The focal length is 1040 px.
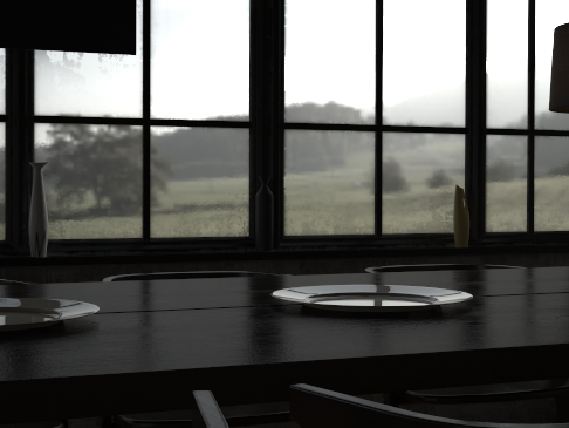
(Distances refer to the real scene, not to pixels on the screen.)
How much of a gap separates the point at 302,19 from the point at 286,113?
0.46 meters

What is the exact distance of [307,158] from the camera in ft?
16.5

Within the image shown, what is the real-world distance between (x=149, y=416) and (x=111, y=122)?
71.6 inches

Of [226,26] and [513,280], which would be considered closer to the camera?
[513,280]

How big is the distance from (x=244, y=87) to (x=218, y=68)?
0.15m

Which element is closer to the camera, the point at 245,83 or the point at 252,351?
the point at 252,351

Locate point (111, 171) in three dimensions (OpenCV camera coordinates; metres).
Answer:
(-0.78, -0.19, 4.67)

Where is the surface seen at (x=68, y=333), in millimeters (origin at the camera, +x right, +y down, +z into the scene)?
(-451, 249, 2172)

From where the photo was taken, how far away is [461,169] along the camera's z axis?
5362mm

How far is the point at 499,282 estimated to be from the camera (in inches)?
132

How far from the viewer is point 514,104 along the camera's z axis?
5474 mm

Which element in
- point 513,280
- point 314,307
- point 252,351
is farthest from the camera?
point 513,280

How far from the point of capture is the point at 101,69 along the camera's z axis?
463 centimetres

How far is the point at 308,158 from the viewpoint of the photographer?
5.03 m

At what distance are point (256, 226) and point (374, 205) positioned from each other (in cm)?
68

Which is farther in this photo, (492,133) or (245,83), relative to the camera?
(492,133)

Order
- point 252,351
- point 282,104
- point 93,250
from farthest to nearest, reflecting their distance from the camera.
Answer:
point 282,104, point 93,250, point 252,351

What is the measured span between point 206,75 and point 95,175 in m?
0.70

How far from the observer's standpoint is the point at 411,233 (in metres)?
5.26

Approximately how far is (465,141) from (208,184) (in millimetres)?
1413

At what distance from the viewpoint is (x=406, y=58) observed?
522 centimetres

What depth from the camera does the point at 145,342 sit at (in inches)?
80.6

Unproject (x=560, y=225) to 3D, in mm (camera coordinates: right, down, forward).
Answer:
(1489, 63, 5606)
